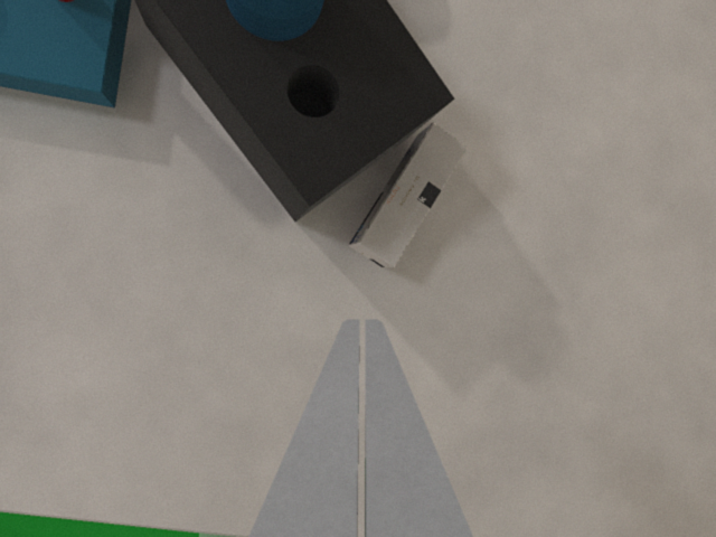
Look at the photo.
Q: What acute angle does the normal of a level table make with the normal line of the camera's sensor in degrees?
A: 11 deg
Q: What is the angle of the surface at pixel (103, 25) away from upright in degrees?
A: 90 deg
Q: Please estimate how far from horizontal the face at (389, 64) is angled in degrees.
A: 0 deg
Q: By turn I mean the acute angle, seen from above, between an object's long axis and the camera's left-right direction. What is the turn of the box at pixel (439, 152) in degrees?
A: 58 deg
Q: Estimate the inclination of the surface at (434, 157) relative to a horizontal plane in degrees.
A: 0 deg
